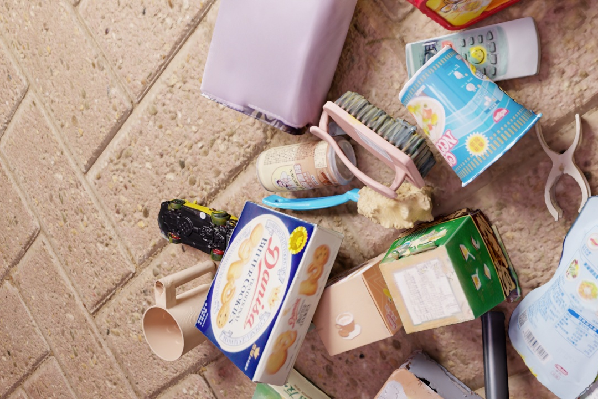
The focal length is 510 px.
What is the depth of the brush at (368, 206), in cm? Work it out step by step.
Opposite edges: (263, 204), (432, 187)
Physical size parallel to the image plane ~ 20.4 cm
Size in pixels = sqrt((432 - 263)**2 + (204 - 187)**2) = 170 px
Depth = focal length * physical size / size in pixels = 510 * 20.4 / 170 = 61.2 cm
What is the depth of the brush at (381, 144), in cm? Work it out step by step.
Opposite edges: (322, 107), (428, 170)
Physical size parallel to the image plane ~ 13.2 cm
Size in pixels = sqrt((428 - 322)**2 + (170 - 107)**2) = 123 px
Depth = focal length * physical size / size in pixels = 510 * 13.2 / 123 = 54.7 cm
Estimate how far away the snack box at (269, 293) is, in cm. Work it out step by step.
Opposite edges: (315, 224), (252, 381)
Physical size parallel to the image plane ~ 20.6 cm
Size in pixels = sqrt((315 - 252)**2 + (381 - 224)**2) = 169 px
Depth = focal length * physical size / size in pixels = 510 * 20.6 / 169 = 62.2 cm
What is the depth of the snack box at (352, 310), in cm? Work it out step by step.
Opposite edges: (312, 320), (390, 294)
Physical size parallel to the image plane ~ 9.8 cm
Size in pixels = sqrt((390 - 312)**2 + (320 - 294)**2) = 82 px
Depth = focal length * physical size / size in pixels = 510 * 9.8 / 82 = 61.0 cm
